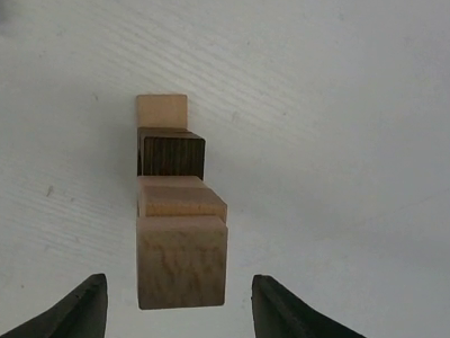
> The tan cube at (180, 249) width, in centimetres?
approx. 3 cm
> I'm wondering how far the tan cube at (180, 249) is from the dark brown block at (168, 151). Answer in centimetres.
approx. 8 cm
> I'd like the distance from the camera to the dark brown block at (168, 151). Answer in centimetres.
approx. 21 cm
